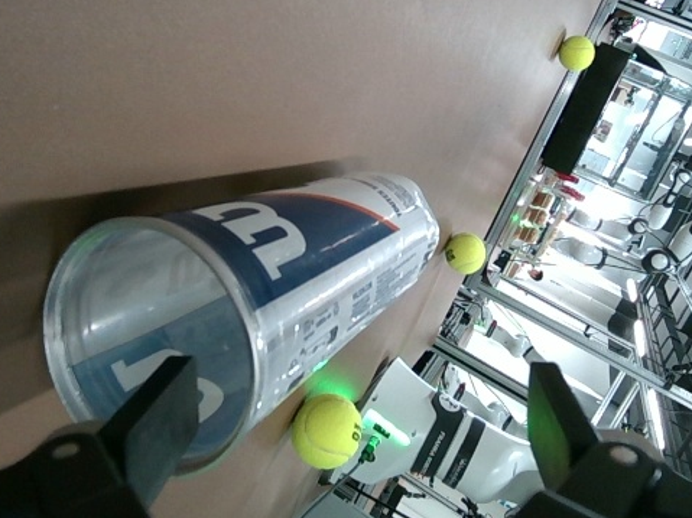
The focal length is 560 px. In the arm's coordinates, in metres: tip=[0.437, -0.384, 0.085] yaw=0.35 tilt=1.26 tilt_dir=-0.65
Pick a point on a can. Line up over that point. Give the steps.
Can: at (263, 303)
Spot straight below the gripper: (275, 337)
Gap right in the image: about 0.005 m (measured parallel to the ground, though from here the point appears left of the landing spot)
Gap up in the image: about 0.010 m
Image right, in the arm's axes = (cos(yaw), sin(yaw)) = (cos(0.35), sin(0.35)) = (0.939, 0.343)
Image up, in the arm's axes = (-sin(yaw), cos(yaw)) = (-0.343, 0.939)
Move = gap right * image right + gap up * image up = 0.005 * (0.939, 0.343) + 0.010 * (-0.343, 0.939) = (0.001, 0.011) m
Goal = tip + move = (0.437, -0.384) + (0.001, 0.011) = (0.438, -0.373) m
Length of the move = sqrt(0.001^2 + 0.011^2) = 0.011 m
Already lined up (within 0.02 m)? 0.011 < 0.02, so yes
